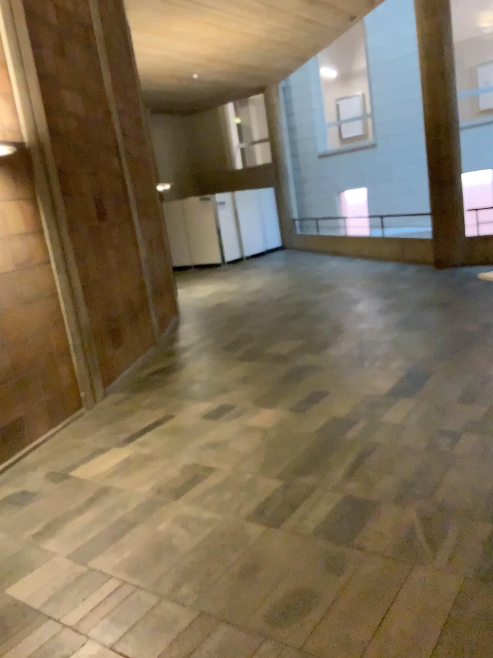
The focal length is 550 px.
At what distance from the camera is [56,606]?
2354mm

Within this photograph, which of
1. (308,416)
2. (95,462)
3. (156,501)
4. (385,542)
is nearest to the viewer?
(385,542)

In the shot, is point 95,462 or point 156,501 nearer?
point 156,501

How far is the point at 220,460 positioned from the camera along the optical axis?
11.4 feet

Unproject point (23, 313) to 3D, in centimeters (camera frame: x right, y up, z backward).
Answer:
(-167, 10, -413)

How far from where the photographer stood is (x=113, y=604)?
2312 millimetres

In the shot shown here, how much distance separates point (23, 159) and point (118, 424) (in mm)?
2163

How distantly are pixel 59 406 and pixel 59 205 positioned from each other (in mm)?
1650

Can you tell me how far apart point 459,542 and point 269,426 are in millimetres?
1709

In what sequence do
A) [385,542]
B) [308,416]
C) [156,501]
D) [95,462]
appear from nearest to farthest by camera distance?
[385,542], [156,501], [95,462], [308,416]

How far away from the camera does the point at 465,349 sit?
4883 millimetres

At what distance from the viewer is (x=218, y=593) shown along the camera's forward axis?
2.28m

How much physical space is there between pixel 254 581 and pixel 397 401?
6.76 ft

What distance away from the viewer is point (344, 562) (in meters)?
2.35

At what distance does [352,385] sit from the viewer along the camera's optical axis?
446cm

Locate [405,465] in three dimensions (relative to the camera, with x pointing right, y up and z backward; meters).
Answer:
(0.88, -0.77, -3.08)

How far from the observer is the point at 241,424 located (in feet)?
13.2

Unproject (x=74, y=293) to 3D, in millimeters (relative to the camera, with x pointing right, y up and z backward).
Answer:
(-1470, 289, -4703)

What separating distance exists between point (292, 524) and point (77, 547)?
1078 mm

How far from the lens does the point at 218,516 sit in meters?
2.84

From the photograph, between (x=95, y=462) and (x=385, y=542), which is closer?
(x=385, y=542)

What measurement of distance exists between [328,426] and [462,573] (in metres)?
1.61
